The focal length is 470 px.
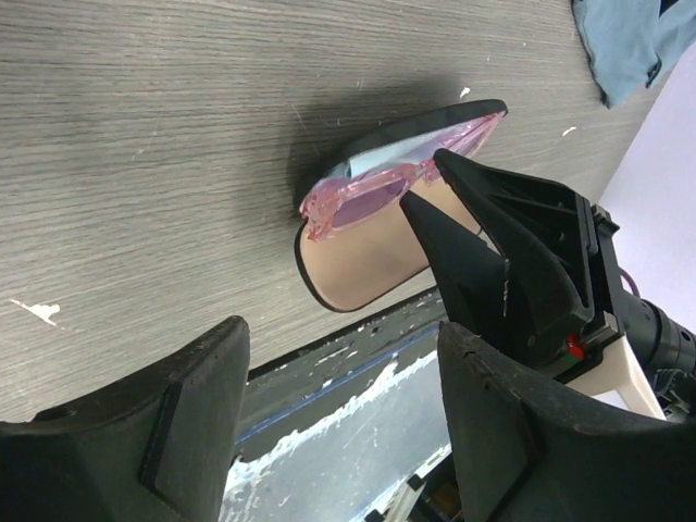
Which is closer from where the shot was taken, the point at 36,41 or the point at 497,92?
the point at 36,41

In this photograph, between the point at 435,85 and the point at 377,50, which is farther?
the point at 435,85

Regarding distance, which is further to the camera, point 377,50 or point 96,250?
point 377,50

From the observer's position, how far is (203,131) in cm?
20.2

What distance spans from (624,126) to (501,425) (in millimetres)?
681

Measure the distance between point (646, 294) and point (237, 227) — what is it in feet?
2.494

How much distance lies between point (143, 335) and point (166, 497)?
0.177 metres

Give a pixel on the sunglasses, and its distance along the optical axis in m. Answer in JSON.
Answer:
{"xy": [367, 196], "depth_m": 0.267}

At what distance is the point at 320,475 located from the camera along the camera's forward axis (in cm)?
52.7

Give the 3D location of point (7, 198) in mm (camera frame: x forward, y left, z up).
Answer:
(164, 120, 22)

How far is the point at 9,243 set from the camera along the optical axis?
17.2 centimetres

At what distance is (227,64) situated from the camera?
0.194 meters

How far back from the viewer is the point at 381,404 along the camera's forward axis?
540 millimetres

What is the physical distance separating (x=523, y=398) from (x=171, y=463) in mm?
62

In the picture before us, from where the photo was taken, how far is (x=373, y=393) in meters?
0.501

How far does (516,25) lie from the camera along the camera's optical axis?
324mm

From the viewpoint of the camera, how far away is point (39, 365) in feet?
0.684

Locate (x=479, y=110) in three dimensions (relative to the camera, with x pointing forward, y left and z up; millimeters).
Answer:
(285, -80, 91)
